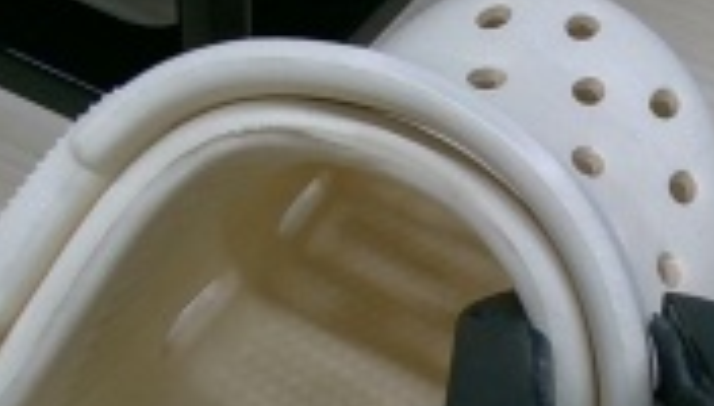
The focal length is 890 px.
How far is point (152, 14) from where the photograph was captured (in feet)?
0.927

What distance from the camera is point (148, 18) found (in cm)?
28.1

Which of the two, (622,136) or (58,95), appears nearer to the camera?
(622,136)

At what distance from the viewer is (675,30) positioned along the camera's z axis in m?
0.314

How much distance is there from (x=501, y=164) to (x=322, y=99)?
23mm

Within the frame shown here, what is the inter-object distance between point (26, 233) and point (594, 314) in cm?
6.5

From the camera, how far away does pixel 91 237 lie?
11.1 centimetres

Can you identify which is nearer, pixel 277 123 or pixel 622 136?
pixel 277 123

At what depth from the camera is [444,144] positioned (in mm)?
99

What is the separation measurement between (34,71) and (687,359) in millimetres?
202

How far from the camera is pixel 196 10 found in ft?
0.693

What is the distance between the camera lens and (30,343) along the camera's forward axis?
0.365ft

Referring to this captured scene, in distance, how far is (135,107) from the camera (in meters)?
0.107

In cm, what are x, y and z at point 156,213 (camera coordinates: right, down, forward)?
(-2.4, 0.2, 11.4)

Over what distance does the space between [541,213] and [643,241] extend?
0.053 m

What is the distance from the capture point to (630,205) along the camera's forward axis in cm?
14.2

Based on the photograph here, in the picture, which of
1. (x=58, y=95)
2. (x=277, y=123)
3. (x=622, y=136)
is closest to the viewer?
(x=277, y=123)

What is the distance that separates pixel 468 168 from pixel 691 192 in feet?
0.243

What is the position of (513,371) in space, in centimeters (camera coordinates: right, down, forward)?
(1.5, 1.6, 8.3)

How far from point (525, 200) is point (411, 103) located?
0.053 feet

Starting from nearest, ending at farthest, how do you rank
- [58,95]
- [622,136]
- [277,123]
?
[277,123]
[622,136]
[58,95]

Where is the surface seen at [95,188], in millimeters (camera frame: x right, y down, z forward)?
(-30, -1, 111)
